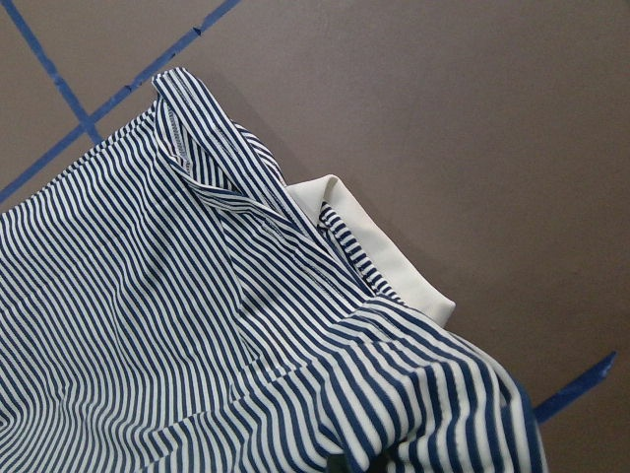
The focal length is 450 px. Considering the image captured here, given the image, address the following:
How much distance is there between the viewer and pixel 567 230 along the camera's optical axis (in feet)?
1.015

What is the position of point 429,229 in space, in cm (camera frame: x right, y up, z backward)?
(8.2, 0.4, -32.8)

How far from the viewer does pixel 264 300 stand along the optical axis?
32.5 centimetres

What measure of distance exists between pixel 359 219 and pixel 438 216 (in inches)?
2.24

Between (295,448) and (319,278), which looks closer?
(295,448)

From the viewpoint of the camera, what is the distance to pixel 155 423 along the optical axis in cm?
31.5

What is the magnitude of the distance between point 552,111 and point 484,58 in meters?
0.063

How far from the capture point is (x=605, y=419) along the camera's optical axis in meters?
0.289

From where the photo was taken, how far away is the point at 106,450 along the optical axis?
0.321m

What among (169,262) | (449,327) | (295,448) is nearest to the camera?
(295,448)

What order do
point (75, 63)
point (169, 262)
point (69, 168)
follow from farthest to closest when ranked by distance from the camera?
1. point (75, 63)
2. point (69, 168)
3. point (169, 262)

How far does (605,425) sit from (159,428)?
29.2 cm

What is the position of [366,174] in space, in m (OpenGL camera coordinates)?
(0.038, 0.045, -0.344)

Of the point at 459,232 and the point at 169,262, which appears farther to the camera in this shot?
the point at 169,262

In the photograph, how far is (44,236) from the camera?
37.3 centimetres

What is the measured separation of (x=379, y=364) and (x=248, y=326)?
0.118 meters

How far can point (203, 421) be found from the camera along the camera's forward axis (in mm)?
297

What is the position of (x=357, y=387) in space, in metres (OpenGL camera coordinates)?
(0.021, -0.076, -0.226)

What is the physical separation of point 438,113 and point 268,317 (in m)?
0.195

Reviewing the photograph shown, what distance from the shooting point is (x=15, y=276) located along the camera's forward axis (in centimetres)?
37.6

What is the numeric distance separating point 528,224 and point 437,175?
0.070 meters

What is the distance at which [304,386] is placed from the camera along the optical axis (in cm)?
26.0

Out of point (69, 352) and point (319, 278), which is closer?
point (319, 278)
